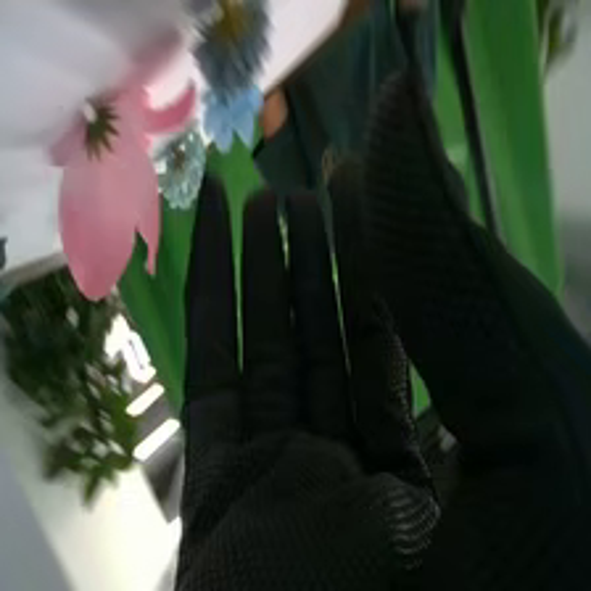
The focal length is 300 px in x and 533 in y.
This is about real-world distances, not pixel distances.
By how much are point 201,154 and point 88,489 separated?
3.227 meters

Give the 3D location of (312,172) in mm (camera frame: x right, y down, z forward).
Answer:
(38, -183, 804)

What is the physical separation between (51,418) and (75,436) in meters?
0.202

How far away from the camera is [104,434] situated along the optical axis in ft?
8.817

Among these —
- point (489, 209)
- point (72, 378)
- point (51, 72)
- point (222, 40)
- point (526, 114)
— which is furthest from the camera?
point (72, 378)

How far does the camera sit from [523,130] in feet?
4.434

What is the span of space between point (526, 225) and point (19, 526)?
3570mm

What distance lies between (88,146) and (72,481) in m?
3.241

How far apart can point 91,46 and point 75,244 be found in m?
0.056

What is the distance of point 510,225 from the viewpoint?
1454mm

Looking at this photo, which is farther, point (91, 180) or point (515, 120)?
point (515, 120)

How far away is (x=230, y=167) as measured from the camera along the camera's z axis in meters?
1.302

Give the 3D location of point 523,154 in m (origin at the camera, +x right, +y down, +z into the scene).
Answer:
(1.050, -0.365, 1.377)

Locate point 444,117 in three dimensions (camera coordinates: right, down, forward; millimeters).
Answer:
(654, -444, 1327)

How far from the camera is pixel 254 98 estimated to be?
8.87 inches

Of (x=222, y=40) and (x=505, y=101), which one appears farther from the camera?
(x=505, y=101)

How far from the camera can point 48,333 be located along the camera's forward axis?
2.371 m

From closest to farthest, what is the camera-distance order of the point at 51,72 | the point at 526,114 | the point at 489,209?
the point at 51,72, the point at 489,209, the point at 526,114

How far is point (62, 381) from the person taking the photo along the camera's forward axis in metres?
2.444

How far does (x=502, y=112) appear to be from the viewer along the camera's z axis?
1349 millimetres

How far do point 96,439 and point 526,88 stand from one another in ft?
11.107

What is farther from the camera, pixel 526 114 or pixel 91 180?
pixel 526 114

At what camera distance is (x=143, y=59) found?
0.435 feet
